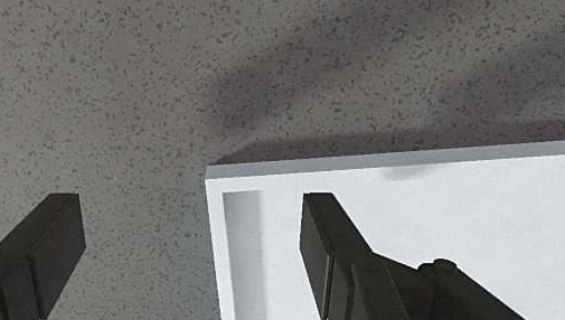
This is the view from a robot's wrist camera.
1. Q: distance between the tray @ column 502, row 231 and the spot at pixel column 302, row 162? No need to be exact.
Roughly 80 millimeters
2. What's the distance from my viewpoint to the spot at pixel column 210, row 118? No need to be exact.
Roughly 156 millimeters
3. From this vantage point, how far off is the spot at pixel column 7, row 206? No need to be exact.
Roughly 162 millimeters
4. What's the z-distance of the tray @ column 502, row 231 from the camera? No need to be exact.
Roughly 181 millimeters
